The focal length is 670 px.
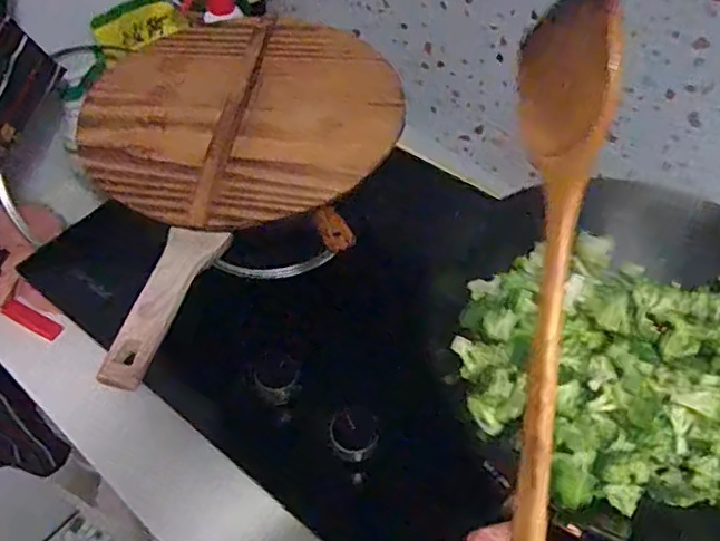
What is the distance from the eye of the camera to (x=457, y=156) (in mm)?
971

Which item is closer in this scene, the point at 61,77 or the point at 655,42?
the point at 655,42

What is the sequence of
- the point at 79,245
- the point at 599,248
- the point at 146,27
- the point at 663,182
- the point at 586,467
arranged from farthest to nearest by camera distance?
the point at 146,27, the point at 79,245, the point at 663,182, the point at 599,248, the point at 586,467

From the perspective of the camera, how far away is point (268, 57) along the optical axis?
68.0cm

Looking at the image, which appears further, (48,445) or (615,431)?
(48,445)

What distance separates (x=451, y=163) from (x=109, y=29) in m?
0.51

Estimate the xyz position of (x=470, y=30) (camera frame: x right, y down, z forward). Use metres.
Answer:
(0.134, -0.292, 0.818)

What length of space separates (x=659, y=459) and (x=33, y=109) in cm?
73.7

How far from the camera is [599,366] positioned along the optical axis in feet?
1.71

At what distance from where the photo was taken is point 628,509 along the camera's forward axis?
1.543 ft

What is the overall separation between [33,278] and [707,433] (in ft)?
2.41

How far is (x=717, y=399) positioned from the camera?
1.599 ft

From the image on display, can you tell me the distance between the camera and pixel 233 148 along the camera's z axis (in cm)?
60.0

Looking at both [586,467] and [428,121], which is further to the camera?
[428,121]

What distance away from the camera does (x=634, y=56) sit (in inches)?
27.18

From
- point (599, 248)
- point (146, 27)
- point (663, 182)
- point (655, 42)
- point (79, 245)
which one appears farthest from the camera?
point (146, 27)

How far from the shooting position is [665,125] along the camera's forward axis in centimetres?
71.8

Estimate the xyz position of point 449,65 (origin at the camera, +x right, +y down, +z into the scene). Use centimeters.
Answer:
(11.5, -26.6, 87.1)

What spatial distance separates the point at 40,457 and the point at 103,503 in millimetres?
544

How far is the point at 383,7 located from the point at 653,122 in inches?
14.92

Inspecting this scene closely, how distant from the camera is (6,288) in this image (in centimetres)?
80.9

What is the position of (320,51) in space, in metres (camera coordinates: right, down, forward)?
(-0.043, -0.230, 0.699)

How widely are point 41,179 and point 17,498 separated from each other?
912 mm
